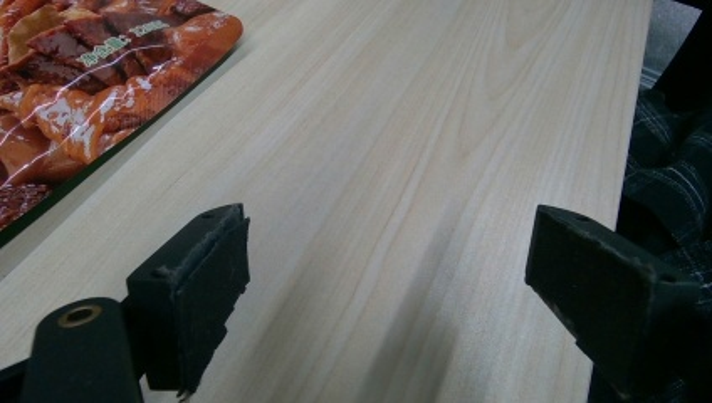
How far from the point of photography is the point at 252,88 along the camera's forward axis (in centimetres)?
16.7

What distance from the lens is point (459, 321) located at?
0.423ft

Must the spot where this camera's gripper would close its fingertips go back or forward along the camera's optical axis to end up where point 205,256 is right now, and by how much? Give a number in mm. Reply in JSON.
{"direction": "back", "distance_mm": 43}

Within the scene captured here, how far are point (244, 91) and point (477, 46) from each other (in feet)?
0.41

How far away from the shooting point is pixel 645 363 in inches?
2.56

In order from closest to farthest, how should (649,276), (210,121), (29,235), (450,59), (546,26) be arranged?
(649,276) → (29,235) → (210,121) → (450,59) → (546,26)

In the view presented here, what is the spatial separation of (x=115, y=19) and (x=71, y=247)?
0.11 meters

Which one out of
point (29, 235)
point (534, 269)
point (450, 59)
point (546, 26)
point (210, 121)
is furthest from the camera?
point (546, 26)

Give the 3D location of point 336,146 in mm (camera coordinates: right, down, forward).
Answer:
(-8, -24, 157)

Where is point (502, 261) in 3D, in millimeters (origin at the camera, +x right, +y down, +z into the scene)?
(57, 23, 141)

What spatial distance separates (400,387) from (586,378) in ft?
0.21

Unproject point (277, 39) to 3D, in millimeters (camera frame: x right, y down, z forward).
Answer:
(-39, -82, 183)

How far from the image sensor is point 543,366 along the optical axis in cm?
12.5

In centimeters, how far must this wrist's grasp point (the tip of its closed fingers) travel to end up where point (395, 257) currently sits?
2.8

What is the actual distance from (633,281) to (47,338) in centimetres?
9.7

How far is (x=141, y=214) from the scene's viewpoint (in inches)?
5.31

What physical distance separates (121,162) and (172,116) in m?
0.03

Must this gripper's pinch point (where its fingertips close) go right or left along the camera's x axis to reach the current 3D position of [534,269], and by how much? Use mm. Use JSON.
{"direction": "right", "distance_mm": 32}

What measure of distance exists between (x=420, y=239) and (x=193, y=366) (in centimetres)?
9.4

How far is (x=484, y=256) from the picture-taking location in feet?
0.46

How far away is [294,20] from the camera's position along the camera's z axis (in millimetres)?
191

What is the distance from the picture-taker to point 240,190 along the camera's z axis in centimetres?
14.3

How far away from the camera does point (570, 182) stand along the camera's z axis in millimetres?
162

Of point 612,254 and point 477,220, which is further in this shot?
point 477,220

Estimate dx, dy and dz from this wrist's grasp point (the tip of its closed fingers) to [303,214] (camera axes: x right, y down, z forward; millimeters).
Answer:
(-30, -3, 28)

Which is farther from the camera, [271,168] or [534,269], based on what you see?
[271,168]

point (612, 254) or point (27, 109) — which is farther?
point (27, 109)
